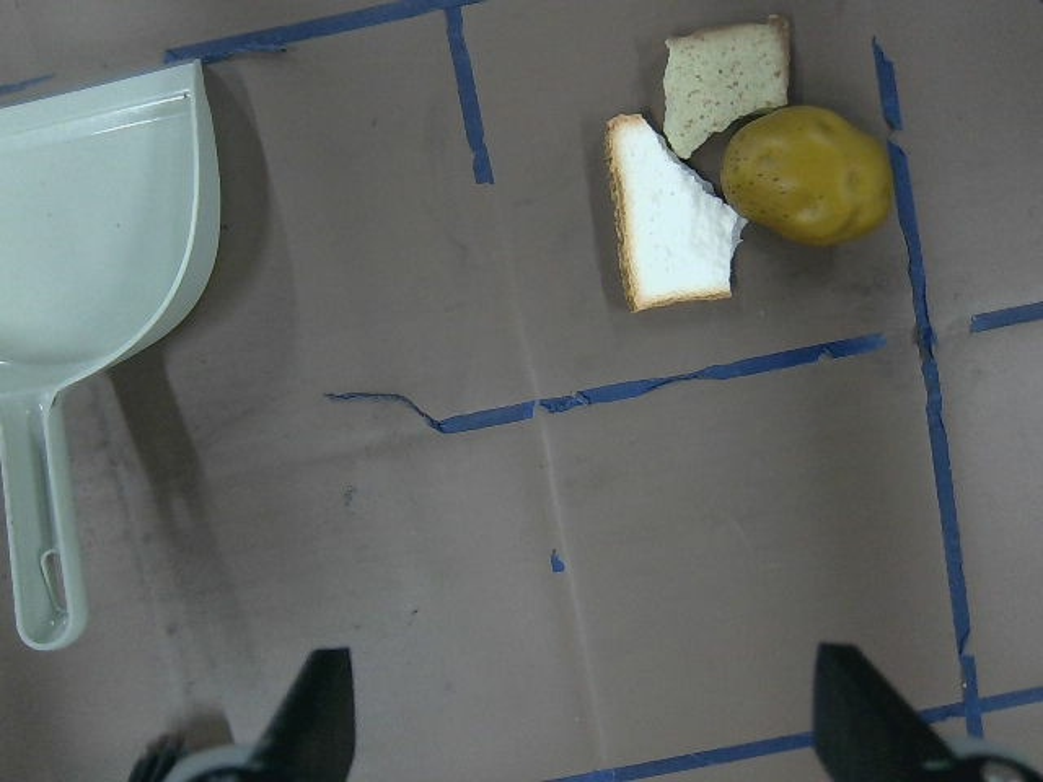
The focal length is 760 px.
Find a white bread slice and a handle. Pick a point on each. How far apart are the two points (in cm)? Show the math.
White bread slice: pixel (678, 232), depth: about 42.7 cm
Handle: pixel (35, 455), depth: about 39.4 cm
Gap across the image: about 36.4 cm
Depth gap = 42.7 - 39.4 = 3.3 cm
Total distance = sqrt(gap across the image^2 + depth gap^2) = sqrt(36.4^2 + 3.3^2) = 36.5 cm
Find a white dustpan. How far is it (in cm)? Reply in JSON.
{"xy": [110, 199], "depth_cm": 43.9}
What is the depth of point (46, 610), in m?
0.379
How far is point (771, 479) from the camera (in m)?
0.457
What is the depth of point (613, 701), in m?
0.472
